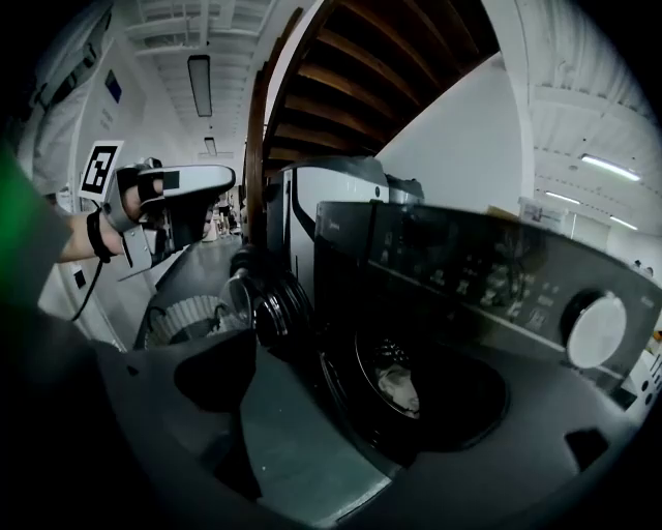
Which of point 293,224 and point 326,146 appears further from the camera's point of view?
point 326,146

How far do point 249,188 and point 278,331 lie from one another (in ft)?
4.704

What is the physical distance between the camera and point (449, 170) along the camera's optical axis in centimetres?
108.3

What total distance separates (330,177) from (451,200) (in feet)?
4.085

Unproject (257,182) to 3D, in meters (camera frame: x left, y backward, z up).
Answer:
(0.718, -1.348, 0.754)

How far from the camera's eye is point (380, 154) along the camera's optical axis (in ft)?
5.205

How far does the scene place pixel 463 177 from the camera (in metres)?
1.006

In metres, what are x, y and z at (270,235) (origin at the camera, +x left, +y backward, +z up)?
(0.373, -0.924, 0.152)

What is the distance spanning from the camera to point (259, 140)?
3.952 ft

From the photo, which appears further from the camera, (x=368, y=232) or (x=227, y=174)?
(x=368, y=232)

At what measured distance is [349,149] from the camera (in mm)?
1489

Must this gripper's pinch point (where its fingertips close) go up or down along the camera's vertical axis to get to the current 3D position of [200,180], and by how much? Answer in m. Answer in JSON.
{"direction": "up", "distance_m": 0.128}

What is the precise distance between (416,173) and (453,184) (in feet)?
1.288

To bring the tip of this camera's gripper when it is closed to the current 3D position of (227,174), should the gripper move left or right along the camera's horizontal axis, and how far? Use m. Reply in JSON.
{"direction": "left", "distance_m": 0.101}

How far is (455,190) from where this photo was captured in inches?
43.10

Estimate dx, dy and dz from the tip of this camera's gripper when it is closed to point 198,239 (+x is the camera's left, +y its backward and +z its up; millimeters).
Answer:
(163, -58, 79)

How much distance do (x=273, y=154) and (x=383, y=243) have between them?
1612 mm

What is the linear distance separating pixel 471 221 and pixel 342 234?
0.203m

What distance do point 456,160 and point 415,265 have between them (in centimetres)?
158.4

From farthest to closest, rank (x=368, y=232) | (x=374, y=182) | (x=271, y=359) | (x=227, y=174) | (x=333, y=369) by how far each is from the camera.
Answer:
(x=271, y=359)
(x=374, y=182)
(x=333, y=369)
(x=368, y=232)
(x=227, y=174)

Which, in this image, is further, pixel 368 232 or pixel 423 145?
pixel 423 145

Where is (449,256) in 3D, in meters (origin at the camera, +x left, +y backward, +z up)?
(-0.124, -0.140, 0.004)

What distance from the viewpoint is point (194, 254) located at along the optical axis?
239.1cm

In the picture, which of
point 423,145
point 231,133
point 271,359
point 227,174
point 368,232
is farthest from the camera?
point 231,133

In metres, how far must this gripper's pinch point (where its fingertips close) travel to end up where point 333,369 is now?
0.462

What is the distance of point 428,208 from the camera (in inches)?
5.94

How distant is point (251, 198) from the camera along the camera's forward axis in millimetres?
1382
